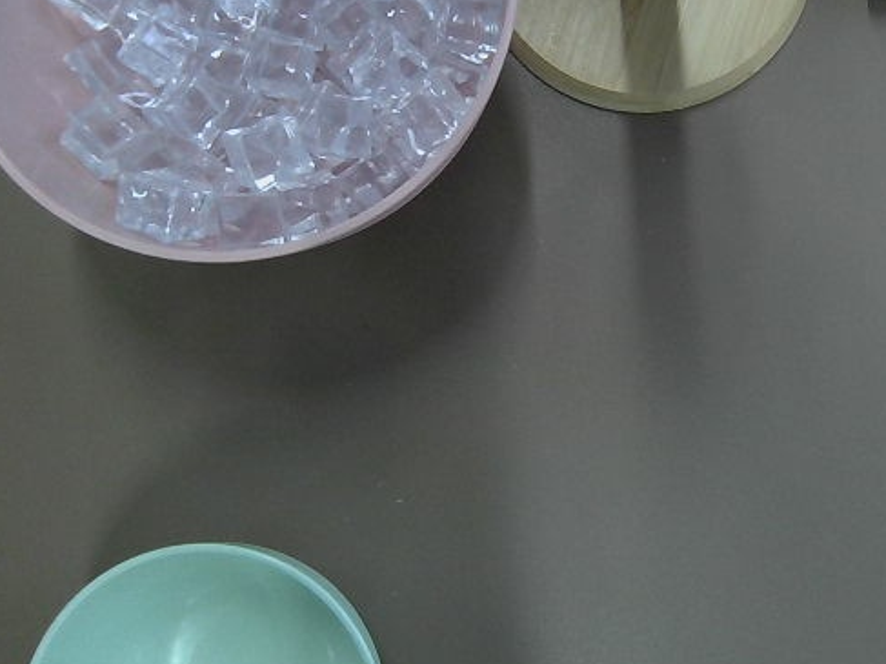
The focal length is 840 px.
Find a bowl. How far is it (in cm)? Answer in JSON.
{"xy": [193, 630], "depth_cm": 36.0}
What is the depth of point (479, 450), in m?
0.36
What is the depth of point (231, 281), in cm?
37.3
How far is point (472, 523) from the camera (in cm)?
36.1
